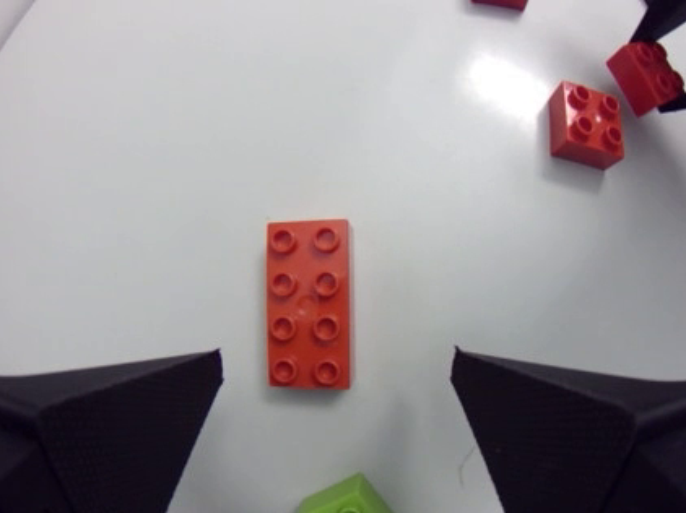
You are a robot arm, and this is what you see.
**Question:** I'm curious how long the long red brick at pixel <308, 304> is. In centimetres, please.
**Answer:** ~6.2 centimetres

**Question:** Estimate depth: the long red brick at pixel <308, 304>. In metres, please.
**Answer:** ~0.133 metres

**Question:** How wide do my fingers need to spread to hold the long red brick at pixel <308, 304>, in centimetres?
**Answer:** ~3.1 centimetres

